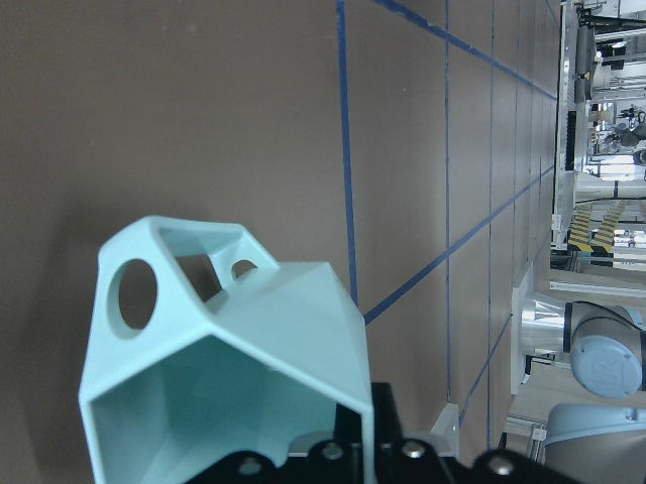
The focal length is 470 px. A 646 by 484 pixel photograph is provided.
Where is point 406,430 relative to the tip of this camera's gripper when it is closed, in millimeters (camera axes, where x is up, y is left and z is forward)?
(-124, -66, 296)

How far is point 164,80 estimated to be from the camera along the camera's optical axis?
0.184 meters

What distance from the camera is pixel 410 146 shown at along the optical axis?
1.392 feet

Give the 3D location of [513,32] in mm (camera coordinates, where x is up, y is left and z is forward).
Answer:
(379, -336, 838)

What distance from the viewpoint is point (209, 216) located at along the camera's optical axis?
0.691 ft

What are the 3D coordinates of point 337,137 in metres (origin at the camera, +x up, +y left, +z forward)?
(0.070, -0.008, 0.308)

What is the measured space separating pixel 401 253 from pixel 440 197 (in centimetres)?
12.6

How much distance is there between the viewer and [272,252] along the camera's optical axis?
0.253 metres

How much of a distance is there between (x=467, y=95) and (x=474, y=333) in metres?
0.342

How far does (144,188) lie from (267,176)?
0.079 meters

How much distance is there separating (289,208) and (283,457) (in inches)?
5.29

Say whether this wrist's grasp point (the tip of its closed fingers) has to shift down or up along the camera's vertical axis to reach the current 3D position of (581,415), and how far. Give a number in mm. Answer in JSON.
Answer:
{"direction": "down", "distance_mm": 104}

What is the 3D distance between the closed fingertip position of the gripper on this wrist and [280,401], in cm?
4.4

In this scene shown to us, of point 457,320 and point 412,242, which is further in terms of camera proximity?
point 457,320

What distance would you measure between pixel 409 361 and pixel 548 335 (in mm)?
712

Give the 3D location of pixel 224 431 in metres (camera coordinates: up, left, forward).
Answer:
(-0.073, 0.039, 0.181)

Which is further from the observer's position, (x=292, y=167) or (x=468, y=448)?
(x=468, y=448)

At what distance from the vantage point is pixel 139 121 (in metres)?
0.175

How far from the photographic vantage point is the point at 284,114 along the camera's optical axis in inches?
10.04

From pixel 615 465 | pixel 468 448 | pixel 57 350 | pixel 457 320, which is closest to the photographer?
pixel 57 350

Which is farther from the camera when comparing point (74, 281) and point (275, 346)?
point (74, 281)

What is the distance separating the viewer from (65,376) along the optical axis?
0.508 ft

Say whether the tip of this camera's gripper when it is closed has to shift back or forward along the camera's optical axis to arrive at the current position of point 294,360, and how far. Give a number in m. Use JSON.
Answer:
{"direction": "back", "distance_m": 0.030}

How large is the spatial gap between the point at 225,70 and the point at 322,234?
12.1 centimetres

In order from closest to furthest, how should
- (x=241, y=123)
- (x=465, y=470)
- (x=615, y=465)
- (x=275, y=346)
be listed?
(x=465, y=470), (x=275, y=346), (x=241, y=123), (x=615, y=465)

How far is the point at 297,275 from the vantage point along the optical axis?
0.586 ft

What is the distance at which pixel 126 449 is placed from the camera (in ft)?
0.473
